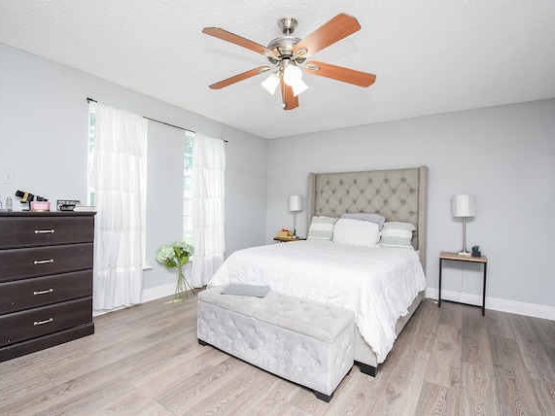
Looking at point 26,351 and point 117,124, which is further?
point 117,124

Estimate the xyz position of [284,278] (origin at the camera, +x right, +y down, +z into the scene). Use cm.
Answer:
(6, 61, 246)

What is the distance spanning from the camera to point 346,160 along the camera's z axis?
4.67 meters

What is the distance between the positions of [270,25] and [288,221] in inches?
141

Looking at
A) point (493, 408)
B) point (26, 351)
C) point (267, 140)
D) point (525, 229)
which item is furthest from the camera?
point (267, 140)

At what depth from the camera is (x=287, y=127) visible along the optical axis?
15.6 ft

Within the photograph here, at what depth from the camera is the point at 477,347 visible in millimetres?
2561

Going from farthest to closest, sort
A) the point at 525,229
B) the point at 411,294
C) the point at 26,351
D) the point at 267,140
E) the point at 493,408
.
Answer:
the point at 267,140 → the point at 525,229 → the point at 411,294 → the point at 26,351 → the point at 493,408

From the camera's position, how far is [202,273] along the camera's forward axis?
13.4 ft

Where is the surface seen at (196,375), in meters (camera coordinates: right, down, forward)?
(-0.58, 1.20, 2.00)

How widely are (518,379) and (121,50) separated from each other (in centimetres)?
403

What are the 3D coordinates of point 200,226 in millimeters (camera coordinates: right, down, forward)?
(-1110, 274, 4035)

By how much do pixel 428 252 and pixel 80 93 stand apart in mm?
4599

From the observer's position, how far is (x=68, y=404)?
1.65 meters

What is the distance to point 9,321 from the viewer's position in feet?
6.83

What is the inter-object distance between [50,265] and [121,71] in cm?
196

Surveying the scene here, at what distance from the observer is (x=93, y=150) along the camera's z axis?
2.91m

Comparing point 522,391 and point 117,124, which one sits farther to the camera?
point 117,124

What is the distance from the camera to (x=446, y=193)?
3.90 metres

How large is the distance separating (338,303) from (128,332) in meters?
1.98

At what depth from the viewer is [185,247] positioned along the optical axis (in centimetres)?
368

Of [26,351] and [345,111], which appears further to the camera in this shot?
[345,111]

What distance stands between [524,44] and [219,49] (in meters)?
2.43
